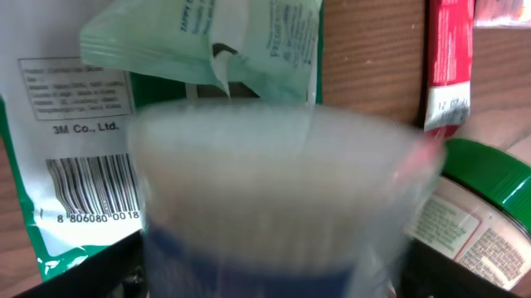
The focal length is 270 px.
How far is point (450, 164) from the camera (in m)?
0.134
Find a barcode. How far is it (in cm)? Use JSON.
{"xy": [94, 180], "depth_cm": 11.3}
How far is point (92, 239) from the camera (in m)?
0.123
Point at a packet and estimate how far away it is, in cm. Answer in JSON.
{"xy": [214, 42], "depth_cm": 8.4}
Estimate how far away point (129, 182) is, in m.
0.116
